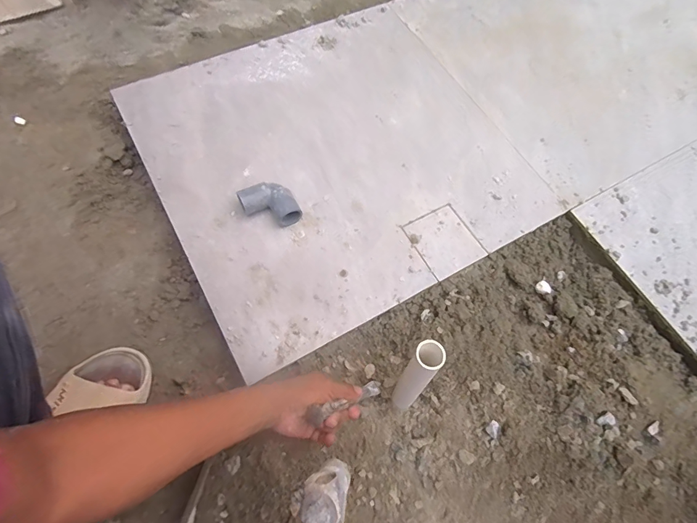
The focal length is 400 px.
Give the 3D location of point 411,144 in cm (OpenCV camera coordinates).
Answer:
(11.2, -21.1, 72.6)

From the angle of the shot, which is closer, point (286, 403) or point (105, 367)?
point (286, 403)

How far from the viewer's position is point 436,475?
567 mm

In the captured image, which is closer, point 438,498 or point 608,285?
point 438,498

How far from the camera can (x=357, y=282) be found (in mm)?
617

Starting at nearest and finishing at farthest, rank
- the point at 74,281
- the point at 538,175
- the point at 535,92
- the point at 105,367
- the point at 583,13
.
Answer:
the point at 105,367 < the point at 74,281 < the point at 538,175 < the point at 535,92 < the point at 583,13

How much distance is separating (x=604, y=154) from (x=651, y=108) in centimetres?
17.4

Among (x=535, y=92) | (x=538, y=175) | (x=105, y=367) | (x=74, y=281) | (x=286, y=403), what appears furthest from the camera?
(x=535, y=92)

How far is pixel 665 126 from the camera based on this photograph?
77.9 cm

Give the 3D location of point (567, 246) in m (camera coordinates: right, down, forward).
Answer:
(0.375, -0.026, 0.691)

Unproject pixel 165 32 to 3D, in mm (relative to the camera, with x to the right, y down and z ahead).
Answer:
(-384, -480, 850)

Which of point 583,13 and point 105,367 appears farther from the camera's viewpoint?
point 583,13

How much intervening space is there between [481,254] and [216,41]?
724 mm

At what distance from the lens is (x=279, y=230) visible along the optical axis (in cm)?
64.1

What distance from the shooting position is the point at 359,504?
0.534m

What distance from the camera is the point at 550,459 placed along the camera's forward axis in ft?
1.761

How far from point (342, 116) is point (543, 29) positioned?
51.4 centimetres

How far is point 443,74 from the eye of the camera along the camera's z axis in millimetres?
803

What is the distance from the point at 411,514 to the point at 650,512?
304 millimetres

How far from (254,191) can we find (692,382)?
0.695m

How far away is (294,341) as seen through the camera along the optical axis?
0.570 m

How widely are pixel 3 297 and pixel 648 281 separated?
0.810m

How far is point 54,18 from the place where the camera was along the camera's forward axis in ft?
2.889
